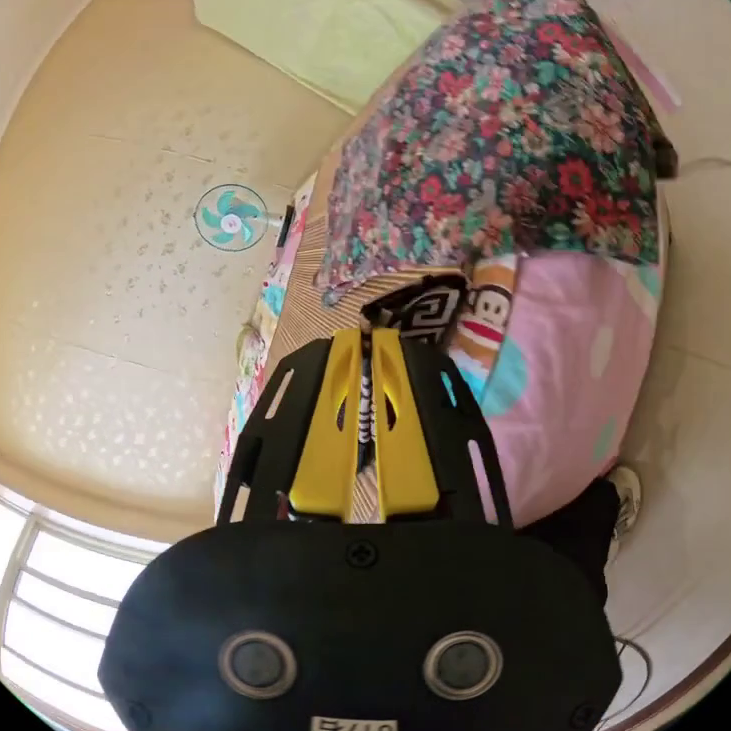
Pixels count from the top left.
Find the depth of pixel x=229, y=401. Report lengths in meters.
~2.076 m
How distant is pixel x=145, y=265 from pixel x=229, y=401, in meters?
~1.196 m
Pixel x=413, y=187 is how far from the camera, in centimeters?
~38.7 cm
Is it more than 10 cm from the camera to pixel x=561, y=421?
yep
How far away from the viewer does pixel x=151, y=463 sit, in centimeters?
~194.8 cm
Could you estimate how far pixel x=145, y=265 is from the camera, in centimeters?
~150.6 cm
